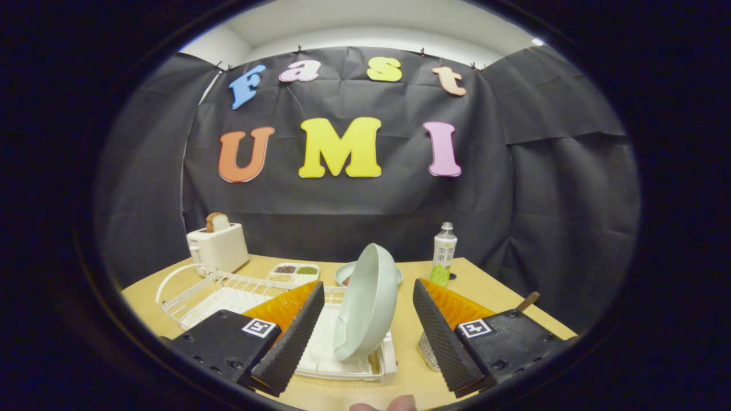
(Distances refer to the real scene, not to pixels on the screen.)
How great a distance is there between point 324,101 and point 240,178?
0.558 meters

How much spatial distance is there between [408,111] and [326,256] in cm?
83.7

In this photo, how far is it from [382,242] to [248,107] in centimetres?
103.5

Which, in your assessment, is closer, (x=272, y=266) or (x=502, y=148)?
(x=272, y=266)

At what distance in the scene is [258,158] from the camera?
26.86 inches

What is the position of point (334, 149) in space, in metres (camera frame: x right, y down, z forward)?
(-0.151, -0.288, 0.721)

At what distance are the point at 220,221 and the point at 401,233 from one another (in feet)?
2.276

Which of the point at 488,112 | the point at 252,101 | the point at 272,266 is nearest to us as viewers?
the point at 272,266

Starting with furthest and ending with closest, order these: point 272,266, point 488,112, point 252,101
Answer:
point 488,112, point 252,101, point 272,266

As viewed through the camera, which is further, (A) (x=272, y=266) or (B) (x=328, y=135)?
(B) (x=328, y=135)

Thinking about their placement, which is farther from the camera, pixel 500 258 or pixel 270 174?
pixel 500 258

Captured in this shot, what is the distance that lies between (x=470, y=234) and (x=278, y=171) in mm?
927

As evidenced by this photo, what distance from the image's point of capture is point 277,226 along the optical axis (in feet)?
2.354

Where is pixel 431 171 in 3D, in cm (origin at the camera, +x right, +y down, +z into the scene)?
(26.1, -18.9, 74.5)

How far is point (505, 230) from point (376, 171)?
2.453 feet

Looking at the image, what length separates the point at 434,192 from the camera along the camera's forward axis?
29.63 inches

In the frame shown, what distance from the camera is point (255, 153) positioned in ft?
2.222

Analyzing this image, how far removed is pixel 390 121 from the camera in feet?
2.392

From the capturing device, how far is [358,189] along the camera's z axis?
736 mm

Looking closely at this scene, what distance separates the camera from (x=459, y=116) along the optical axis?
0.730 meters

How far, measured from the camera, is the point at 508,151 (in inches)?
29.01

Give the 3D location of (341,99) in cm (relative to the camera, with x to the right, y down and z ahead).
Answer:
(-13.7, -59.3, 70.0)

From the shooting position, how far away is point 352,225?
741 millimetres
